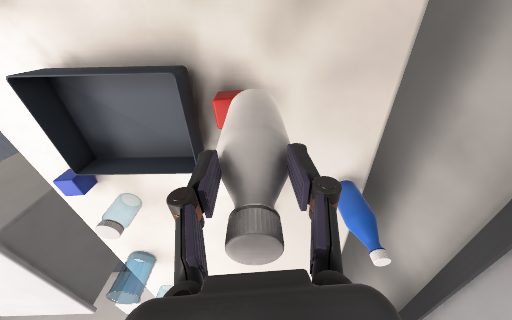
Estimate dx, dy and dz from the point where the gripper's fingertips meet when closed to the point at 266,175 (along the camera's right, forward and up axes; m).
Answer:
(0.009, -0.009, -0.003)

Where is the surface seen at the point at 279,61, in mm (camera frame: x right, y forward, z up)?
(38, 307, 160)

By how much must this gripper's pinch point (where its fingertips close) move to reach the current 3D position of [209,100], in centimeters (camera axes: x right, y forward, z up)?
(-8.3, 20.7, 11.5)

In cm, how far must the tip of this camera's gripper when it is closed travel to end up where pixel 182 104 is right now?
20.7

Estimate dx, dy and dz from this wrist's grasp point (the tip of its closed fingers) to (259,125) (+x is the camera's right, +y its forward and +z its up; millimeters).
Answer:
(4, 14, 34)

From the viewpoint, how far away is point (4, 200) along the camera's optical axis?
0.945m

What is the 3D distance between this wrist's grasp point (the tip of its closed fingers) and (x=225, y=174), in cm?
2.2

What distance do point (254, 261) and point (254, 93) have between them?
17.9cm

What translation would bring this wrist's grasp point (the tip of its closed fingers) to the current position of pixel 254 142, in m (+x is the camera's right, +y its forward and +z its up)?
(0.001, 0.003, 0.020)

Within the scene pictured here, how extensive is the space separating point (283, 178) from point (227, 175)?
4.2 cm

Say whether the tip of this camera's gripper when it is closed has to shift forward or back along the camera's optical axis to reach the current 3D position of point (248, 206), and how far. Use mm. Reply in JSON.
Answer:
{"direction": "back", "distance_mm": 29}

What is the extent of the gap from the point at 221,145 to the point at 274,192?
2.30 inches

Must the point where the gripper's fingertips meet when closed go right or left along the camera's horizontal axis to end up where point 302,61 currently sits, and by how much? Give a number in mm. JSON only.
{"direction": "right", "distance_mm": 77}

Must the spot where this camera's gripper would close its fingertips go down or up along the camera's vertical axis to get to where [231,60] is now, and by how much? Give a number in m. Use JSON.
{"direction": "up", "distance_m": 0.168}

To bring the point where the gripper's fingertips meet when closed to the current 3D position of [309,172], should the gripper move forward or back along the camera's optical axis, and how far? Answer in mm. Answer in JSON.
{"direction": "back", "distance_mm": 27}

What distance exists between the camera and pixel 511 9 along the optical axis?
0.428m

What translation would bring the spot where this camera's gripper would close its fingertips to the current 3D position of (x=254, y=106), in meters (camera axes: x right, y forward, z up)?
(0.000, 0.049, 0.059)

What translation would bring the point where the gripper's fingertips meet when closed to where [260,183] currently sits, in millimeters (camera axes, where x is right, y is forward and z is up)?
(5, -13, -8)

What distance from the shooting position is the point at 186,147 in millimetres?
395

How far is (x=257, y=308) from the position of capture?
46 millimetres
